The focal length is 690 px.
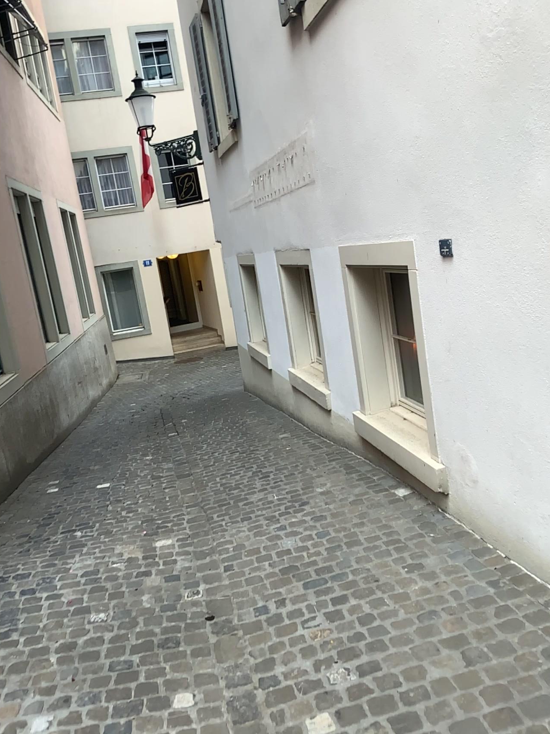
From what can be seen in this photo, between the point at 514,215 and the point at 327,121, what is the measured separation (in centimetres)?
210

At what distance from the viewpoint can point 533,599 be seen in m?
2.66

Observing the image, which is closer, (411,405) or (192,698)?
(192,698)

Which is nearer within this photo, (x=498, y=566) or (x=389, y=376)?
(x=498, y=566)

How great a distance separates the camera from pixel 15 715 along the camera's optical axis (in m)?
2.48

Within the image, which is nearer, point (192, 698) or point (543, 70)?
point (543, 70)

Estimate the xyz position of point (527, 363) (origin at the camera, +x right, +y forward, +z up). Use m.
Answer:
(0.95, 2.60, 0.01)

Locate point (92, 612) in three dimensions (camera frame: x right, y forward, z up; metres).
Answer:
(-0.85, 3.21, -1.14)

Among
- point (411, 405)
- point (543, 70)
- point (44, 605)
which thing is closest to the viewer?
point (543, 70)

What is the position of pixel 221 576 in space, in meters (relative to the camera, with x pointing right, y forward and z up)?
(-0.26, 3.41, -1.03)

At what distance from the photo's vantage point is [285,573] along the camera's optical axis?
3.32 meters

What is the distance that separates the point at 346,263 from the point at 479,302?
2.00 m

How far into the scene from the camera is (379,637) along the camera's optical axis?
2.63 metres

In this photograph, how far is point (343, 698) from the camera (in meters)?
2.33

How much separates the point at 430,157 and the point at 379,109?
0.58 m

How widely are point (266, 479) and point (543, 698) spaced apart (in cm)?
298

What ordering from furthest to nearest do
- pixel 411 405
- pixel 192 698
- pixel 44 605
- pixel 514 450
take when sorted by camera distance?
1. pixel 411 405
2. pixel 44 605
3. pixel 514 450
4. pixel 192 698

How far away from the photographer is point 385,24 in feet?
10.4

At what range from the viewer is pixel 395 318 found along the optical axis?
443cm

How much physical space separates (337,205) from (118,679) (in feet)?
9.95

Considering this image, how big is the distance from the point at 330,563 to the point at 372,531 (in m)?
0.38

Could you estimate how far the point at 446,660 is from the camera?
7.93ft

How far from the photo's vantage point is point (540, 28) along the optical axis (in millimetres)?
2109
